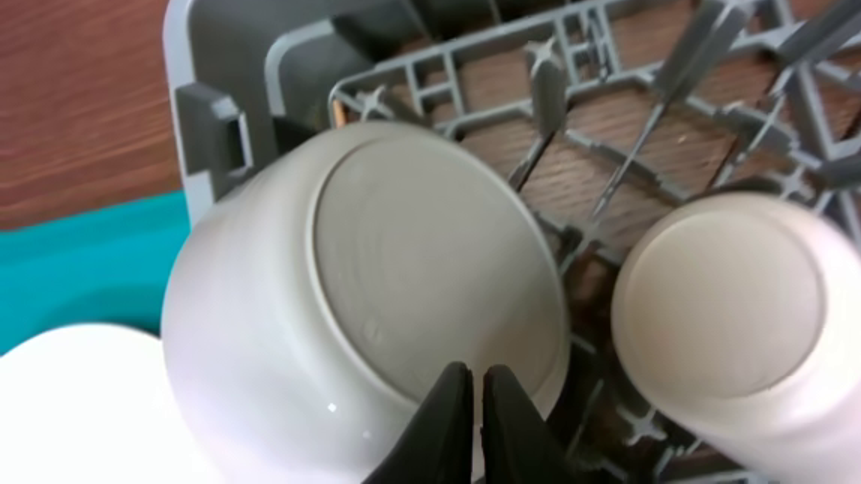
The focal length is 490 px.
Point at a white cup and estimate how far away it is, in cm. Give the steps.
Position in the image: (785, 351)
Endpoints: (726, 453), (859, 253)
Size in the image = sqrt((859 - 726)^2 + (453 - 253)^2) = 240 px
Physical size: about 5.3 cm
Distance from the camera = focal length * physical size / size in the image = 490 * 5.3 / 240 = 10.8 cm
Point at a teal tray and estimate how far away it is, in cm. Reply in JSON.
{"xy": [87, 261], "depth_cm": 26.4}
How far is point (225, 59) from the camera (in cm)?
16.7
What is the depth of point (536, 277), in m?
0.149
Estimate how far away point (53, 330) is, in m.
0.248
